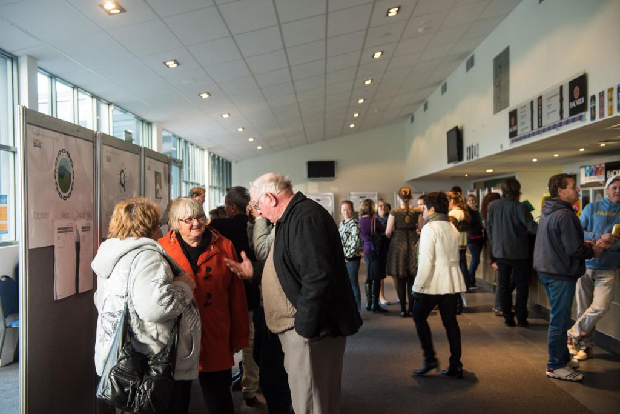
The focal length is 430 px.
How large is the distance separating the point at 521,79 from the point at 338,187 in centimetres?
1037

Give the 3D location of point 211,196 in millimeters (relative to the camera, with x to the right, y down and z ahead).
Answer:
(-3335, -347, 14570)

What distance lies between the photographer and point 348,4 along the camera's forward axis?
5180mm

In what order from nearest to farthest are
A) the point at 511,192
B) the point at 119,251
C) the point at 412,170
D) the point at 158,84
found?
the point at 119,251
the point at 511,192
the point at 158,84
the point at 412,170

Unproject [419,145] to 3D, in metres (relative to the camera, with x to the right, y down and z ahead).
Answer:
(3.50, -1.98, 13.86)

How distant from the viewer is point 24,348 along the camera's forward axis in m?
2.11

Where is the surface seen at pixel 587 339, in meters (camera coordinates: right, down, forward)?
(2.66, 1.27, 4.15)

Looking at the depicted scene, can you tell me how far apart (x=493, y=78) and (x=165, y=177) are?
6.14m

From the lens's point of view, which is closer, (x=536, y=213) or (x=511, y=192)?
(x=511, y=192)

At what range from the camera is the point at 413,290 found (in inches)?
141

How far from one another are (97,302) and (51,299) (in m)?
0.37

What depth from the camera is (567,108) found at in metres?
5.17

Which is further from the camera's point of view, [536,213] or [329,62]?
[536,213]

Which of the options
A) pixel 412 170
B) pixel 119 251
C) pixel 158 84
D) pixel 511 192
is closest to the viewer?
pixel 119 251

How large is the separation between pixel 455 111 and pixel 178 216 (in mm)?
8847

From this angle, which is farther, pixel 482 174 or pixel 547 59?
pixel 482 174

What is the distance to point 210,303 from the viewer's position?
238 cm

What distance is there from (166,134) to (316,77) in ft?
14.3

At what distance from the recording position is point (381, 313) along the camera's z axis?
620cm

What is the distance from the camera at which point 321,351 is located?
6.64ft

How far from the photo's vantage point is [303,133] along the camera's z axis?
45.7 feet

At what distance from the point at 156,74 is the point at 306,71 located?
8.48ft

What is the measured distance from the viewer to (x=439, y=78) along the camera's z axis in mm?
10453
